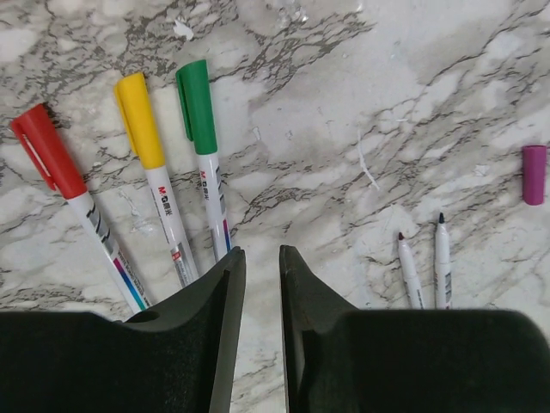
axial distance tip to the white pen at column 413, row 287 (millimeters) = 23
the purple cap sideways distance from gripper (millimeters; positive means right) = 169
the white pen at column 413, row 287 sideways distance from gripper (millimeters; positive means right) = 99
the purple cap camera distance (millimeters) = 208
